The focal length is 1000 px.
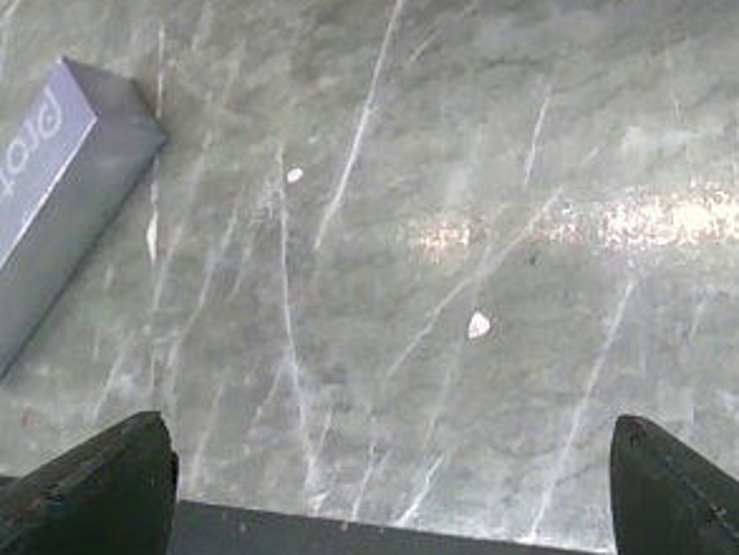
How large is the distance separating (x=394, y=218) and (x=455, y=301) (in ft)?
0.138

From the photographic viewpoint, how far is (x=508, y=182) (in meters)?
0.338

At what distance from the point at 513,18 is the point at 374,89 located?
62mm

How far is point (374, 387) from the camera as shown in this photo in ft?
1.200

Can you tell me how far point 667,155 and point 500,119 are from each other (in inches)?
2.49

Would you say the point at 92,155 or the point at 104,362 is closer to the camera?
the point at 92,155

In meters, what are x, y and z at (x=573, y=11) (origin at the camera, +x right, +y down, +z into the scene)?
(0.068, -0.088, 0.328)

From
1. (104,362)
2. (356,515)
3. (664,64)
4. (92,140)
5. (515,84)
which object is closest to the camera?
(664,64)

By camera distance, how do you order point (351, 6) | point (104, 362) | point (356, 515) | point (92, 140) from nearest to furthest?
point (356, 515), point (351, 6), point (92, 140), point (104, 362)

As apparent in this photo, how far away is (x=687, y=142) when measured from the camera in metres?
0.299

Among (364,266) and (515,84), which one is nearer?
(515,84)

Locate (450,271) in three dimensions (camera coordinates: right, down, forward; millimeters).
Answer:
(29, -2, 350)

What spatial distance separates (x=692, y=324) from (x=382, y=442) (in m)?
0.124

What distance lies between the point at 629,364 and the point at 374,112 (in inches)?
5.52

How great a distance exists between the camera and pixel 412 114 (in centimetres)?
36.7

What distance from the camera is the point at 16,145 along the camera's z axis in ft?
1.505

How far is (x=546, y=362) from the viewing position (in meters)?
0.322

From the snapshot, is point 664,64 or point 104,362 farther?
point 104,362

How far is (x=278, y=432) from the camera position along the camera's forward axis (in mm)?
394

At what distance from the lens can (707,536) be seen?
9.5 cm

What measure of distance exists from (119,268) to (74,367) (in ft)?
0.182

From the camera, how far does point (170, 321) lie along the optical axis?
44.1 centimetres

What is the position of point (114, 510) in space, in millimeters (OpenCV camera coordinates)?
(-31, 29, 122)
